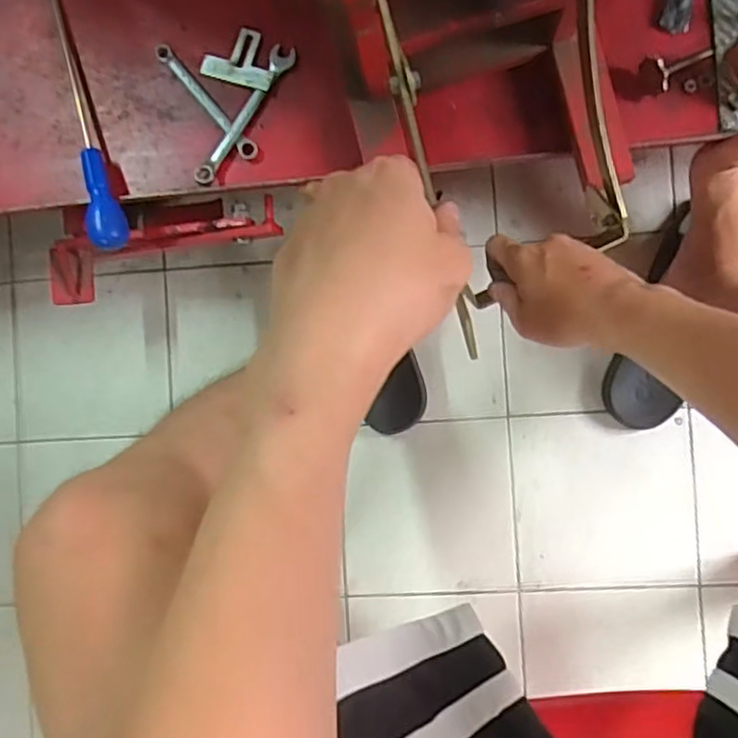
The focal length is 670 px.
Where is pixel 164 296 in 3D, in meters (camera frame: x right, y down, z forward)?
(-0.245, -0.086, 0.802)

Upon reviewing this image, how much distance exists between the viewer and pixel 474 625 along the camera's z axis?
0.41 meters

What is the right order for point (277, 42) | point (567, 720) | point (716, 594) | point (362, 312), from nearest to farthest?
point (362, 312)
point (567, 720)
point (277, 42)
point (716, 594)

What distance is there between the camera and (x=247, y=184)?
24.29 inches

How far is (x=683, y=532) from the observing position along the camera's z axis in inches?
29.40

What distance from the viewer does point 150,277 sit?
2.628 feet

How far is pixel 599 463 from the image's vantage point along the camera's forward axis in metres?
0.76

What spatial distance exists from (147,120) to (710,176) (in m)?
0.51

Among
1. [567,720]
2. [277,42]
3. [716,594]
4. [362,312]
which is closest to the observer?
[362,312]

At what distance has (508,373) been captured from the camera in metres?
0.77

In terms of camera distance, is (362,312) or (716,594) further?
(716,594)

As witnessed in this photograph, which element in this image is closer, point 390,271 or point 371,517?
point 390,271

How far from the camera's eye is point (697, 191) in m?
0.61

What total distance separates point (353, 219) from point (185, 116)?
1.406 ft

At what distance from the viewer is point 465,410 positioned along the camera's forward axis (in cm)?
76.8

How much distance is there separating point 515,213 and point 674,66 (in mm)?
224

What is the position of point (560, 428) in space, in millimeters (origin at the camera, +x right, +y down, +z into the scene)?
(218, 68, 759)

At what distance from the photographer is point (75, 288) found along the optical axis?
0.70 m

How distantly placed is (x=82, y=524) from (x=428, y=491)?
532mm

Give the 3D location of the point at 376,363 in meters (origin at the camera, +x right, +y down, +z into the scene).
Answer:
(0.003, -0.002, 0.233)

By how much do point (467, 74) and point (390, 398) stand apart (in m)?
0.34

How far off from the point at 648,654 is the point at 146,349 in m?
0.68

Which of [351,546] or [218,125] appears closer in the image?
[218,125]
